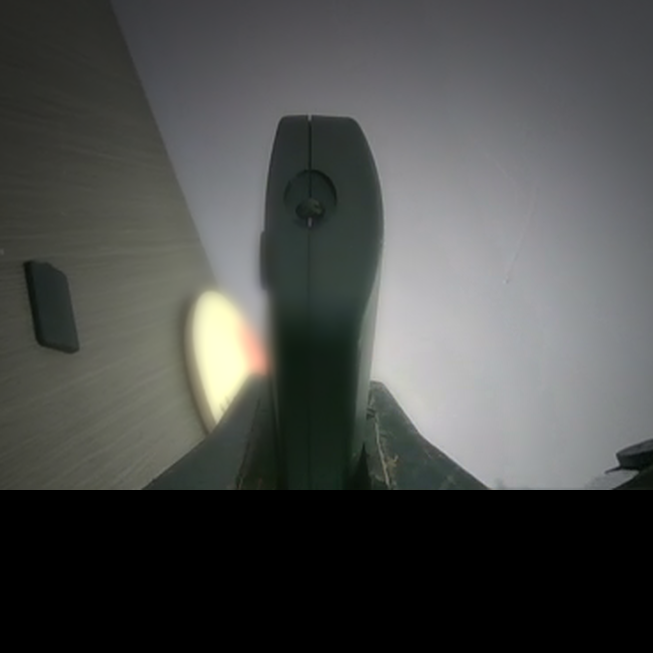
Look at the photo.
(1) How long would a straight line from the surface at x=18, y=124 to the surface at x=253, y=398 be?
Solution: roughly 44.5 cm
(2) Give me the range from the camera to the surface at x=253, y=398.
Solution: roughly 12.3 cm
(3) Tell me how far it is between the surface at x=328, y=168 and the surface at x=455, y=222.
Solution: roughly 72.2 cm
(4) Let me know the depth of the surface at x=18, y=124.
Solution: roughly 50.1 cm
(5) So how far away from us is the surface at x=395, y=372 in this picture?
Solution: roughly 79.9 cm
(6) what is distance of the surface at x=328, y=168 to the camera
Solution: roughly 8.3 cm
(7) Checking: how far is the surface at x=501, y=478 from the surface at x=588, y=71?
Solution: roughly 46.8 cm
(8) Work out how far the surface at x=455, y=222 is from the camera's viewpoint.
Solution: roughly 79.0 cm
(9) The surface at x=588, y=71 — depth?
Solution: roughly 77.0 cm
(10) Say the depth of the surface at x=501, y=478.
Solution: roughly 78.6 cm
